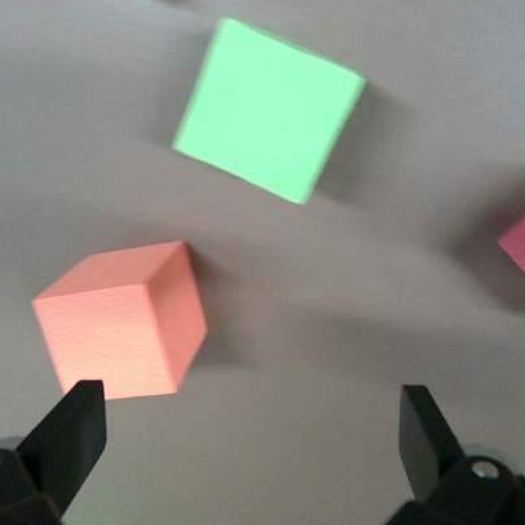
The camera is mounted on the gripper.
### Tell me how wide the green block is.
2.5 in

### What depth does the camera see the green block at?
8.1 in

